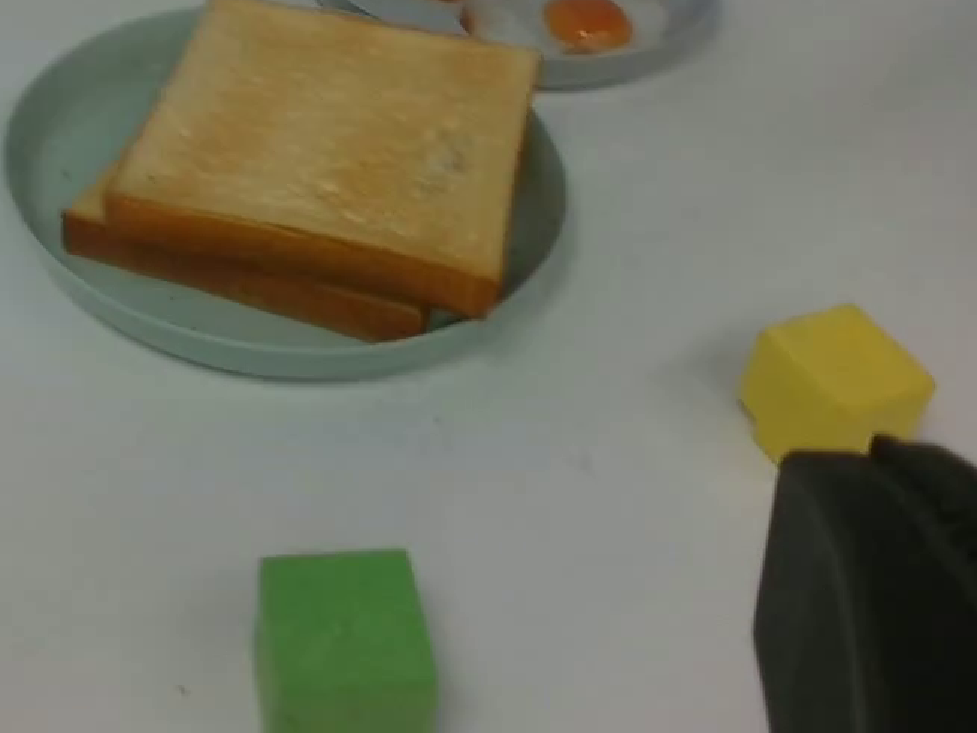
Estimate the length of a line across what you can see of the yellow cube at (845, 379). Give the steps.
Real span ≈ 4.9 cm
Endpoints: (742, 408), (918, 360)
Span in the image = √((918 − 742)² + (408 − 360)²) = 182 px
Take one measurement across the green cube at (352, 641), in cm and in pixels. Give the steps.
Real span ≈ 3.7 cm
Endpoints: (254, 641), (430, 641)
Span in the image = 430 − 254 = 176 px
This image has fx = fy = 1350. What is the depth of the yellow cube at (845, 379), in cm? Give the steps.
Depth = focal length × real span / span in the image = 1350 × 4.9 / 182 = 36.3 cm
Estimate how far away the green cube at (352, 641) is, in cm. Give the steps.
Depth = focal length × real span / span in the image = 1350 × 3.7 / 176 = 28.4 cm
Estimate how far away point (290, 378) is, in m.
0.387
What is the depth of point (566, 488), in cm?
36.8
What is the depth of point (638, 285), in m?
0.436
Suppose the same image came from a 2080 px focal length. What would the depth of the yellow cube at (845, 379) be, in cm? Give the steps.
Depth = focal length × real span / span in the image = 2080 × 4.9 / 182 = 56.0 cm
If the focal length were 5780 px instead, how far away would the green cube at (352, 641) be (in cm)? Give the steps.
Depth = focal length × real span / span in the image = 5780 × 3.7 / 176 = 121.5 cm
